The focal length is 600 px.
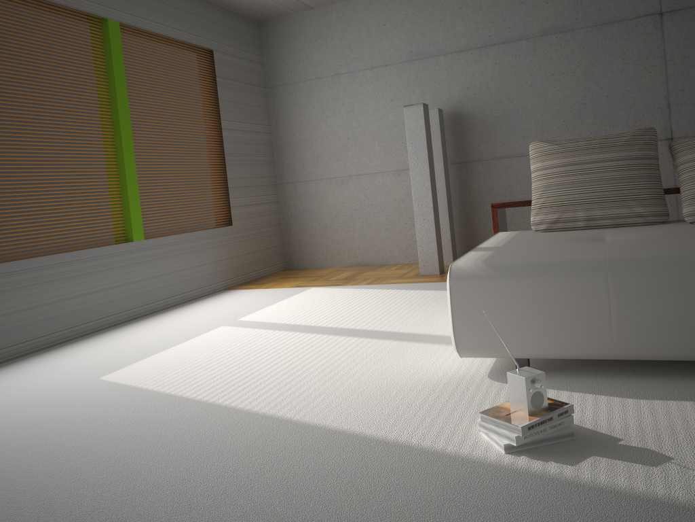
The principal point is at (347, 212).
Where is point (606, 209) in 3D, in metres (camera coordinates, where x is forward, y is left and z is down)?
(3.63, -1.57, -0.02)

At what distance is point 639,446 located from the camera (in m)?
1.92

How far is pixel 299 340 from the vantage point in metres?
3.81

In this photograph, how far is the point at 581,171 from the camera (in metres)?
3.78

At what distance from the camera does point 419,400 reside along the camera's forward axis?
2.52m

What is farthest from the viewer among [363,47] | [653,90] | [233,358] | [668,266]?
[363,47]

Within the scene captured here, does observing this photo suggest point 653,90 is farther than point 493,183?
No

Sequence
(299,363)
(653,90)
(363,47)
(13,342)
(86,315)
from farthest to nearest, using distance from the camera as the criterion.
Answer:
1. (363,47)
2. (653,90)
3. (86,315)
4. (13,342)
5. (299,363)

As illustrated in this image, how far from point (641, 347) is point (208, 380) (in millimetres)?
2073

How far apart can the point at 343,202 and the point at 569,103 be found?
2.77m

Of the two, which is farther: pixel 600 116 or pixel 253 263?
pixel 253 263

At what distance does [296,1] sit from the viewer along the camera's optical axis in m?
6.90

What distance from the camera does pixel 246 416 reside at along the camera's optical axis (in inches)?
100

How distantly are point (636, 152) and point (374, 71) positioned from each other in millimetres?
3810

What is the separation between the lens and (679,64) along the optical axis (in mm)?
5796

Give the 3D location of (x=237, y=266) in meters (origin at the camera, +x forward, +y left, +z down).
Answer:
(6.66, 1.22, 0.59)

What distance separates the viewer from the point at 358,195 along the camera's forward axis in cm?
720

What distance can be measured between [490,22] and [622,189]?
3409mm

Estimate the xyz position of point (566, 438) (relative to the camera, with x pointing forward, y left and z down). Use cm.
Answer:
(201, -73, 76)

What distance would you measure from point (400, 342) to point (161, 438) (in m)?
1.52

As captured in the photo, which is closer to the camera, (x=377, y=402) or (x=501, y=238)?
(x=377, y=402)

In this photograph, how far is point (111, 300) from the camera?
495 cm

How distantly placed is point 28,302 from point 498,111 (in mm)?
4811
